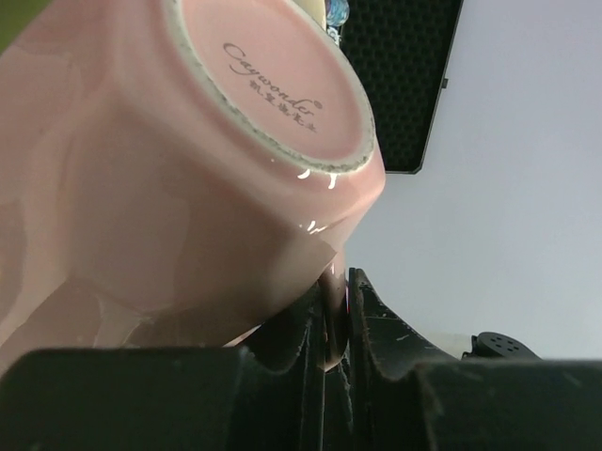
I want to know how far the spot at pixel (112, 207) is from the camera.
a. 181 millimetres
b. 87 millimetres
b

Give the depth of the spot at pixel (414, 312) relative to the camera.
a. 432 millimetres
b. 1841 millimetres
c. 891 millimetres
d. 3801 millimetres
c

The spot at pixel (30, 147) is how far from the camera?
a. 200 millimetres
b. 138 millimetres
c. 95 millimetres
c

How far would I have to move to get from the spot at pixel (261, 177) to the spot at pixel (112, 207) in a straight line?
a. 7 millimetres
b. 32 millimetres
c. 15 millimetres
b

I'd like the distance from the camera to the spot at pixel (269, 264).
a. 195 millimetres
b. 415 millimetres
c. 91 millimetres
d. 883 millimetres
c

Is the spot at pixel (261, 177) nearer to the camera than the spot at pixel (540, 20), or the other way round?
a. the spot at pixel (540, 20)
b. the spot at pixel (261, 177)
b

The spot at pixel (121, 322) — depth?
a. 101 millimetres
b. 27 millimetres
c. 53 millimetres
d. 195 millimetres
a

